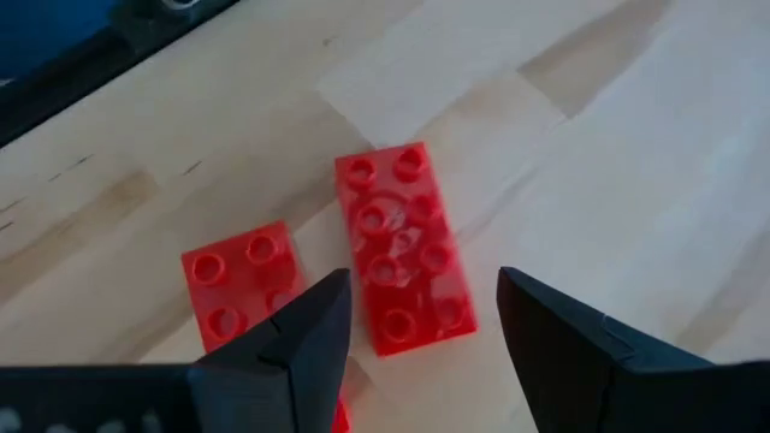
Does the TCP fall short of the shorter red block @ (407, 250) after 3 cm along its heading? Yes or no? No.
